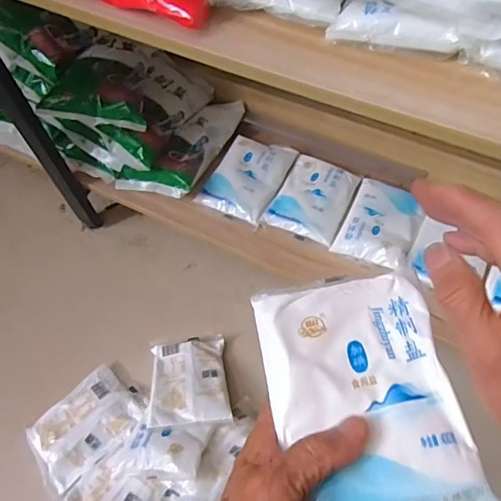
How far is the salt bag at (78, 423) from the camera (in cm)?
73.1
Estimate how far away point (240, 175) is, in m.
0.80
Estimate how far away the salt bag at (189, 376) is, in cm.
74.8
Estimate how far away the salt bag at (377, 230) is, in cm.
76.1
